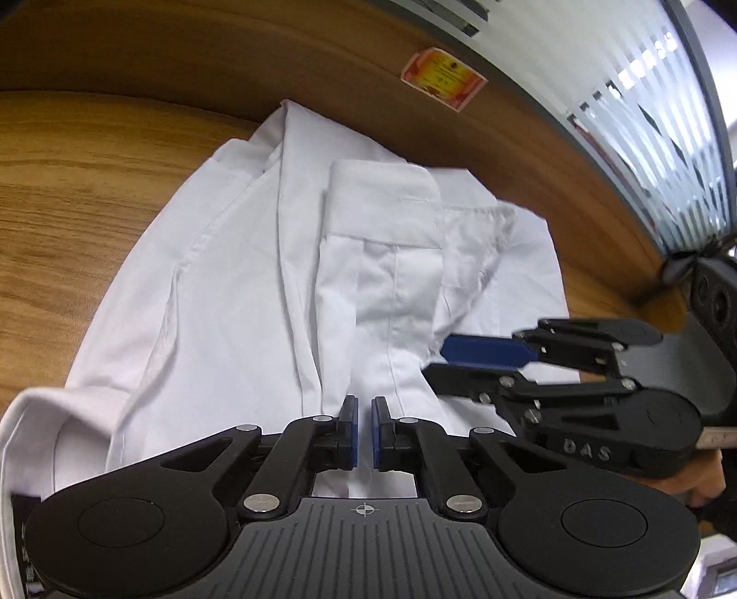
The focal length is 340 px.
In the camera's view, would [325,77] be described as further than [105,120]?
Yes

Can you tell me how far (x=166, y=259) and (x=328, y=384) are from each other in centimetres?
8.8

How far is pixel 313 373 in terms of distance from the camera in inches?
5.40

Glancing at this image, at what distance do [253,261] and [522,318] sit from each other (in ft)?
0.62

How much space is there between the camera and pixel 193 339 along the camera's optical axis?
0.12 m

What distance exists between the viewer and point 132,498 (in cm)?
5.2

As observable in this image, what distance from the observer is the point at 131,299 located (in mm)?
115

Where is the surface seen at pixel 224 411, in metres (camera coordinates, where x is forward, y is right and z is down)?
(0.115, -0.053, 0.036)

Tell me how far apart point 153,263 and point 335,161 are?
119mm

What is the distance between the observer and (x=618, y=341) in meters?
0.15

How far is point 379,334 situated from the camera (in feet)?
0.51

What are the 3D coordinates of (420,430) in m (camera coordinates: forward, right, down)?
(0.092, 0.014, 0.032)

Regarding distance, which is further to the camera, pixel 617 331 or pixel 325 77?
pixel 325 77

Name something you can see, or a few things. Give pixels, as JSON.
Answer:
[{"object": "wooden desk", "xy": [69, 194]}]

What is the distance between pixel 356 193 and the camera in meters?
0.18

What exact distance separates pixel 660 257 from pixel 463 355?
0.53m

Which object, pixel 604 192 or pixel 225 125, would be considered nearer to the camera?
pixel 225 125

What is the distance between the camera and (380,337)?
15.4 cm
